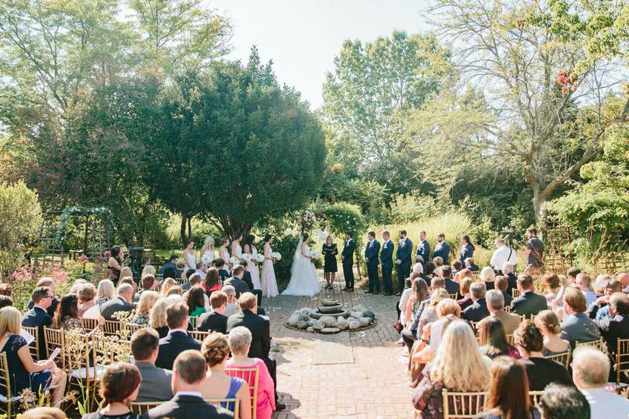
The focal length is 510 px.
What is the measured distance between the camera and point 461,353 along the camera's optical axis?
4.20 m

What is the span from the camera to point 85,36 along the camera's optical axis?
86.3ft

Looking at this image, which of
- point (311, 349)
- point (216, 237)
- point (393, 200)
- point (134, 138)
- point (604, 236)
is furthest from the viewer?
point (393, 200)

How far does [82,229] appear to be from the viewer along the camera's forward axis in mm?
21541

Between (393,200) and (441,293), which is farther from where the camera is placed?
(393,200)

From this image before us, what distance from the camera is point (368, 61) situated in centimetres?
4838

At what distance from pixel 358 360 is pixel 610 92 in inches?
721

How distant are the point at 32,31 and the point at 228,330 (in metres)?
26.1

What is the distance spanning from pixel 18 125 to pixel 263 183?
37.8 feet

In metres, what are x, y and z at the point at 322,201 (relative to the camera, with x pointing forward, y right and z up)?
(29.02, 0.44, 0.46)

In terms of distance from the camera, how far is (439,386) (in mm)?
4369

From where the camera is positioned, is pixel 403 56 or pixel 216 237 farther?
pixel 403 56

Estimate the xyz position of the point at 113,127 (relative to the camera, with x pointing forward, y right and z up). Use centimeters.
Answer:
(1895, -750, 306)

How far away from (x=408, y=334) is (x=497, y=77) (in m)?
17.7

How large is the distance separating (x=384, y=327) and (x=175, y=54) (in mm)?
24732

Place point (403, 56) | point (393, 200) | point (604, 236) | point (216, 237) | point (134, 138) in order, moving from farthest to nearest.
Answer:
point (403, 56) > point (393, 200) > point (216, 237) > point (134, 138) > point (604, 236)

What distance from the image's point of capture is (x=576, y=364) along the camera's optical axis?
147 inches

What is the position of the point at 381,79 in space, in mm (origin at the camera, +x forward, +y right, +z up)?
(48181, 6363, 12397)

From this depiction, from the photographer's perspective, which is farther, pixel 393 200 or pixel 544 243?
pixel 393 200

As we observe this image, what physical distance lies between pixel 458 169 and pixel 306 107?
399 inches

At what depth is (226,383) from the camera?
14.2ft

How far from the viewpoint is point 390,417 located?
6.52 meters

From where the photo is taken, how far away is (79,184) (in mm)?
18976
